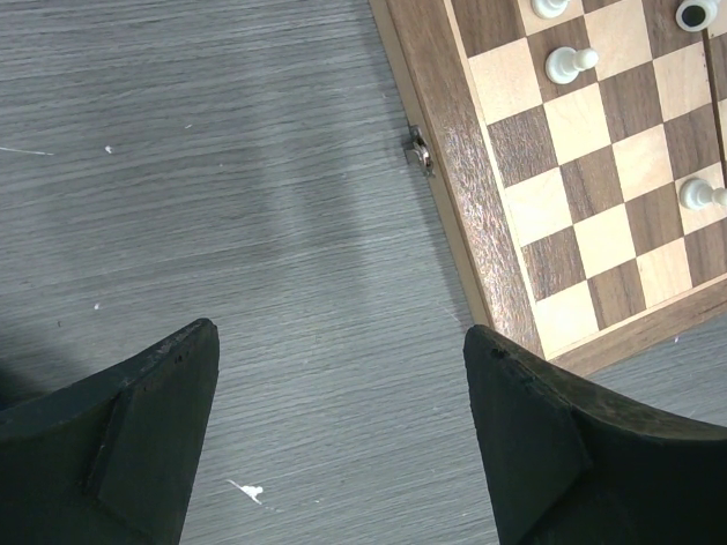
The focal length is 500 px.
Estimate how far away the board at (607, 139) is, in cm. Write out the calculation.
Physical span ~ 15.3 cm
Edge pixels: (435, 196), (720, 102)
Apparent span = sqrt((720 - 435)**2 + (196 - 102)**2) = 300 px
Depth = focal length * physical span / apparent span = 500 * 15.3 / 300 = 25.5 cm
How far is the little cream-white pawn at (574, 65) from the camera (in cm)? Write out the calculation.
Physical span ~ 2.2 cm
Edge pixels: (546, 65), (594, 65)
Apparent span = 594 - 546 = 48 px
Depth = focal length * physical span / apparent span = 500 * 2.2 / 48 = 22.9 cm
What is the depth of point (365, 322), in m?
0.263
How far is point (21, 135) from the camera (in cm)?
21.4
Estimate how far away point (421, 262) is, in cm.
26.3
